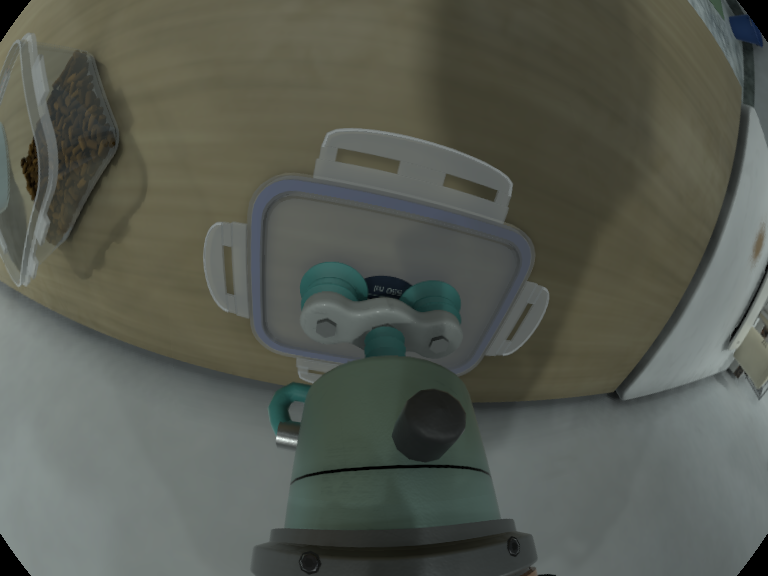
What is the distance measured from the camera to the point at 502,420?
0.667ft

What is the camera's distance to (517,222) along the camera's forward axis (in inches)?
4.70

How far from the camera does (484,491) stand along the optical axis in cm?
4.3

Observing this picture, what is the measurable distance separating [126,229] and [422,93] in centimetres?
17.4

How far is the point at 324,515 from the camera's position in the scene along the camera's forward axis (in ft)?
0.119

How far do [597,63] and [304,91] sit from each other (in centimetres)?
14.0

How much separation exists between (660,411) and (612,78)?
16.43 inches

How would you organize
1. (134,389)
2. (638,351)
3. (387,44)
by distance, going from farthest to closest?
1. (638,351)
2. (134,389)
3. (387,44)

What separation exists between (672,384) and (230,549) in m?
0.559

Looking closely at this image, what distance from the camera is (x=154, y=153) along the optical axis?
3.56 inches

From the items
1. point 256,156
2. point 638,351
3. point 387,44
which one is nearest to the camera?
point 387,44

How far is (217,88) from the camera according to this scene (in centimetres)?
8.0

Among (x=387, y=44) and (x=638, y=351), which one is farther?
(x=638, y=351)

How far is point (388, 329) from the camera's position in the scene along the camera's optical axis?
0.104 meters

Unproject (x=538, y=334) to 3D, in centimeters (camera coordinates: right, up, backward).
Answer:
(10.2, -3.1, -16.0)

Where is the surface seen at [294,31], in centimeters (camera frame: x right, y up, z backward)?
(-3.6, 10.2, -7.1)

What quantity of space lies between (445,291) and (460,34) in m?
0.117

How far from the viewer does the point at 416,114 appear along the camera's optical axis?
9.4cm

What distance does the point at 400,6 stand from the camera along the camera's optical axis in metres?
0.067

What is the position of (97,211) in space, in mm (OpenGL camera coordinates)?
(-180, 48, -100)

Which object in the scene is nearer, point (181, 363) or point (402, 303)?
point (402, 303)

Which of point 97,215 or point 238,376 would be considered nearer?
point 97,215

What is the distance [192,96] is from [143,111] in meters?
0.033
